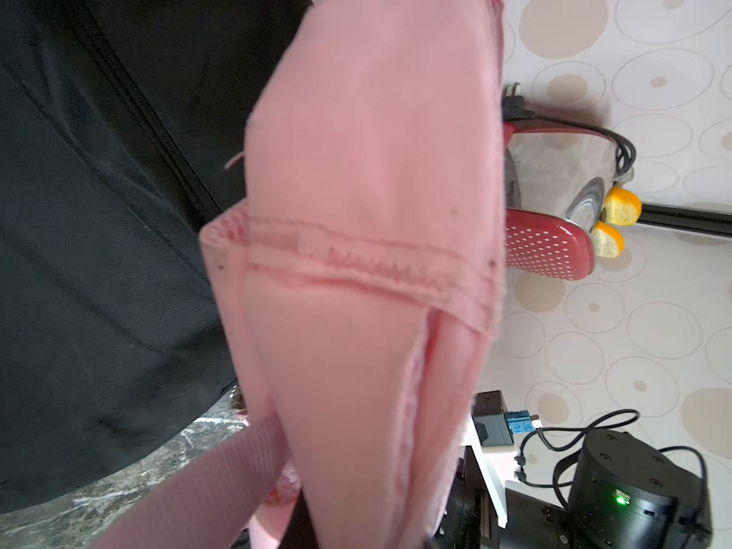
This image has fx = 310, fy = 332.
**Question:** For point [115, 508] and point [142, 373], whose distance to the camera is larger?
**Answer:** Point [115, 508].

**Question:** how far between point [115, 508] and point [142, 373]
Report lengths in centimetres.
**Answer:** 17.3cm.

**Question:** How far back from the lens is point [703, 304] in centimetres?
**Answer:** 62.1cm.

